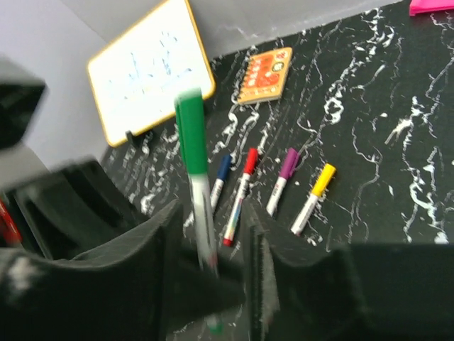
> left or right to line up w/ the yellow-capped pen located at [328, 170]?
Right
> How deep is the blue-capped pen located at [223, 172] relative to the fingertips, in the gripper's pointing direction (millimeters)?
Approx. 181 mm
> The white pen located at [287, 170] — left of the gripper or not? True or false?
False
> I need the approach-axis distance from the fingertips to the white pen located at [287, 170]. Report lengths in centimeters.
Approx. 14.1 cm
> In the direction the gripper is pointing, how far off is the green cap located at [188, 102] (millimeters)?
Approx. 27 mm
